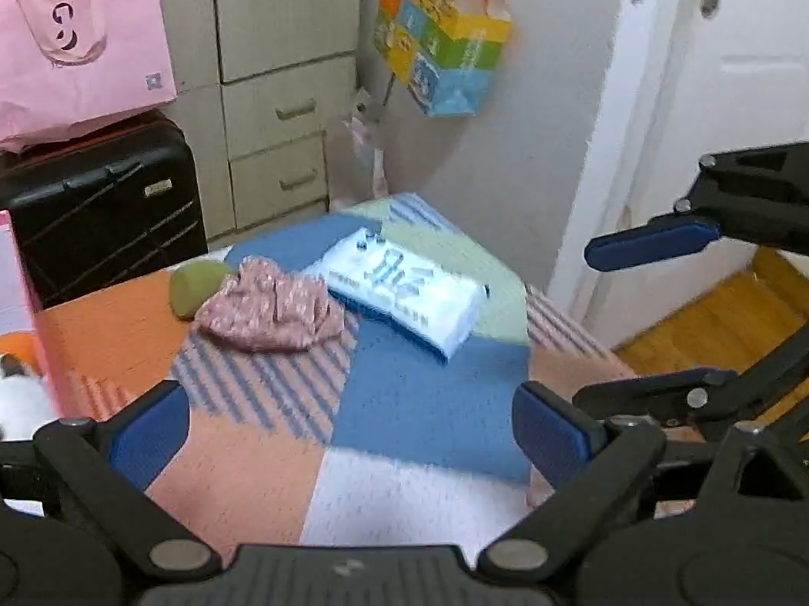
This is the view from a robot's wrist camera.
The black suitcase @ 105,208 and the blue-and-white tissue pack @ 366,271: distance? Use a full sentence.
The direct distance between the black suitcase @ 105,208 and the blue-and-white tissue pack @ 366,271 works out to 60.1 cm.
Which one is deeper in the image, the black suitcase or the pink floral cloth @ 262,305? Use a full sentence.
When the pink floral cloth @ 262,305 and the black suitcase are compared by camera distance, the farther is the black suitcase.
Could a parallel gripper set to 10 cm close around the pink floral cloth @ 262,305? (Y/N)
Y
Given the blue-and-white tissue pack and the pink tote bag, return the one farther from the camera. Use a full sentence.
Out of the blue-and-white tissue pack and the pink tote bag, the one further from the camera is the pink tote bag.
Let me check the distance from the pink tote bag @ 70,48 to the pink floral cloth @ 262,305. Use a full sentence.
Taking depth into account, the pink tote bag @ 70,48 and the pink floral cloth @ 262,305 are 68.2 cm apart.
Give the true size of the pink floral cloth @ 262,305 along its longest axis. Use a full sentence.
A ruler laid along the pink floral cloth @ 262,305 would read about 8.7 cm.
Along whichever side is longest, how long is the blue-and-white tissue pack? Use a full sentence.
Physically, the blue-and-white tissue pack is about 12.3 cm in length.
